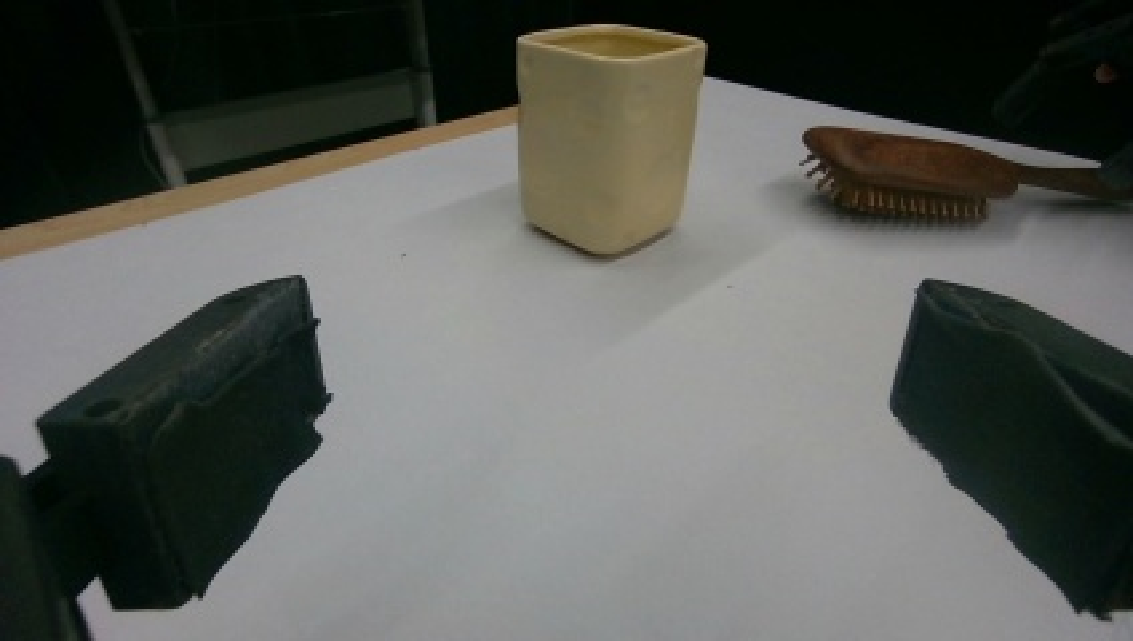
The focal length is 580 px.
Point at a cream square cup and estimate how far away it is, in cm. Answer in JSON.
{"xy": [607, 76], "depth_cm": 27.5}
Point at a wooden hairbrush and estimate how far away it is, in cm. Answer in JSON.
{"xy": [891, 174], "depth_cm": 36.8}
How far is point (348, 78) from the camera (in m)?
1.73
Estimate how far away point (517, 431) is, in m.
0.23
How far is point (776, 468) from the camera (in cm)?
21.7
